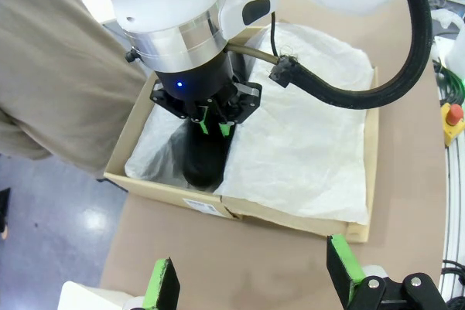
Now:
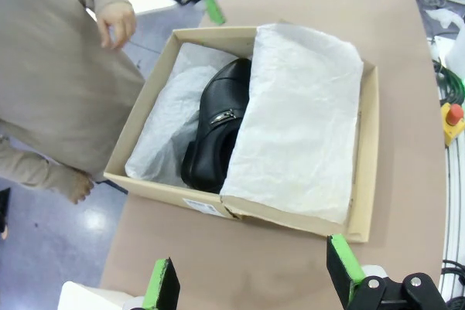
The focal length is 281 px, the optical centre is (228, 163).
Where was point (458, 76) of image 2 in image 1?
[458, 76]
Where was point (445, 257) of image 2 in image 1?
[445, 257]
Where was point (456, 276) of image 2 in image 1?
[456, 276]
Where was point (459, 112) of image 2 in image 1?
[459, 112]
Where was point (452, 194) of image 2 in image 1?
[451, 194]
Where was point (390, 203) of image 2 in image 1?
[389, 203]
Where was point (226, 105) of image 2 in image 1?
hidden
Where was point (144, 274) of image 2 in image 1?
[144, 274]
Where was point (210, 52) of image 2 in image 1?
hidden
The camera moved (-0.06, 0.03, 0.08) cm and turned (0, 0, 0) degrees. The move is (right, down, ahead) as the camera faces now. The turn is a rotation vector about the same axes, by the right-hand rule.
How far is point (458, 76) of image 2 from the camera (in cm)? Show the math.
Match in image 1: (458, 76)
Lens distortion: too large to triangulate
Estimated depth ≈ 55.9 cm
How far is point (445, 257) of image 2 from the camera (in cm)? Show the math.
Match in image 1: (445, 257)
Lens distortion: too large to triangulate
Estimated depth ≈ 44.9 cm
